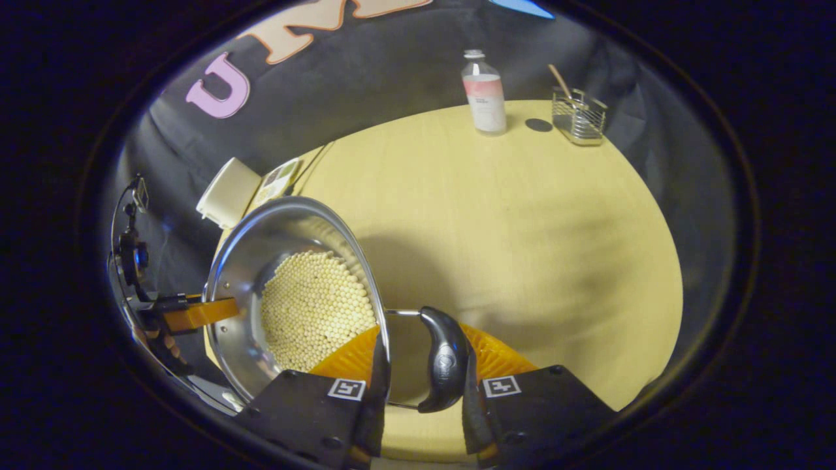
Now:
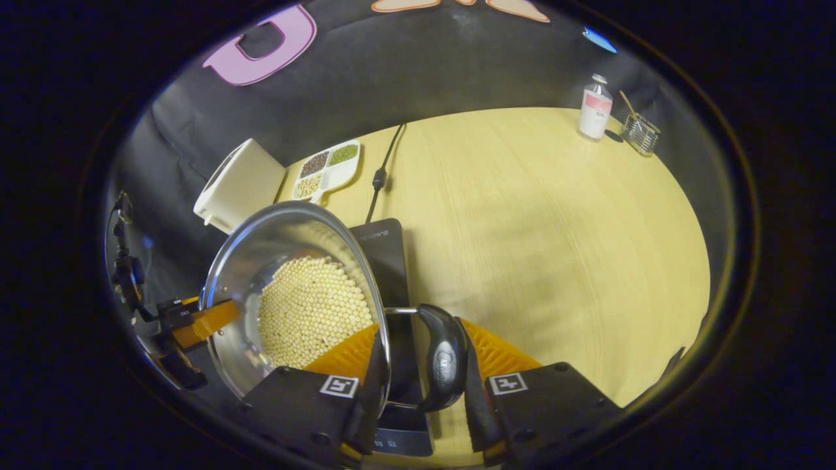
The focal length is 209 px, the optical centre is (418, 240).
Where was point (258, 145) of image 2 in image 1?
[240, 161]
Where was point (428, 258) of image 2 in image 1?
hidden
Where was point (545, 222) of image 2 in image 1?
[362, 225]
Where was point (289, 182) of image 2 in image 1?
[259, 190]
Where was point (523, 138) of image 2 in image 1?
[403, 145]
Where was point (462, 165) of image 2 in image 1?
[340, 179]
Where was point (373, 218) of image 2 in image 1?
hidden
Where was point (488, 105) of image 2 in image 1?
[399, 114]
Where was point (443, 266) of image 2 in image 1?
hidden
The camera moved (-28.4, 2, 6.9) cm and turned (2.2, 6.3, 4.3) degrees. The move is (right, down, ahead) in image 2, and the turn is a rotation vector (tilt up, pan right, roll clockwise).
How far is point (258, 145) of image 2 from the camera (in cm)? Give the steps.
Same point in image 1: (240, 161)
Lens distortion: too large to triangulate
Depth by eye ~ 32.8 cm
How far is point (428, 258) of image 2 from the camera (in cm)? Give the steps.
Same point in image 1: hidden, so can't triangulate
Depth by eye ~ 25.0 cm
